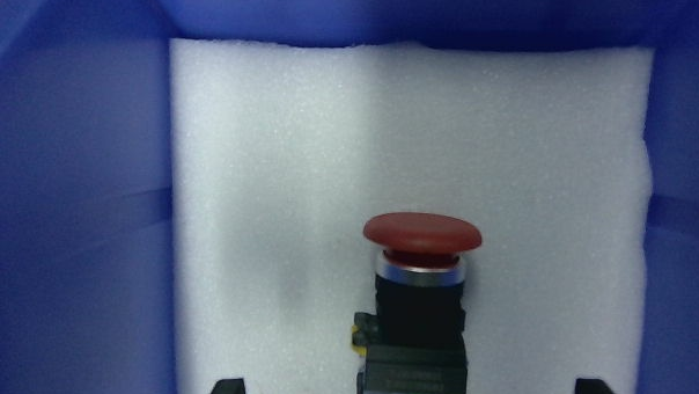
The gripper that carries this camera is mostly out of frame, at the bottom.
Operator: Please tell me if, in the camera image, the end effector must shift up or down to be aimed at the red-capped button.
Robot: up
Operator: Tell me whether the jaws would still fall short of the red-capped button once pushed 24 mm along their axis. Answer yes or no.
Robot: No.
